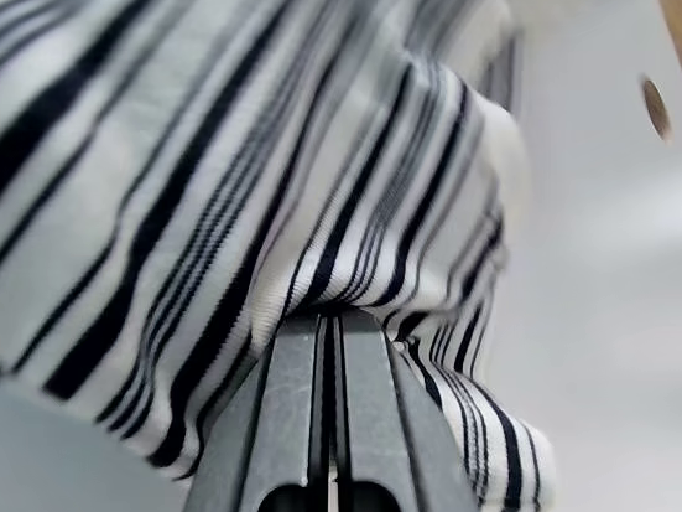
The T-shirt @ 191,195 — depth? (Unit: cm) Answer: 8.1 centimetres
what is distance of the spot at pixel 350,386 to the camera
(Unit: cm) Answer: 6.5 centimetres
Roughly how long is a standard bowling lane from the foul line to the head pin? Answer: It is 60 feet, or about 18.3 metres.
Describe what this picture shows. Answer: A close-up from behind a grey gripper shows its jaws against black and white striped fabric, with a pale, blurry surface around it.
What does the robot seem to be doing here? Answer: It seems to be picking up or handling a piece of cloth.
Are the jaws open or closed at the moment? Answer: They look closed, or very nearly so, with only a narrow gap between them.
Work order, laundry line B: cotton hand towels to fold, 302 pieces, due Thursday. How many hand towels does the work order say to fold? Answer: 302 pieces
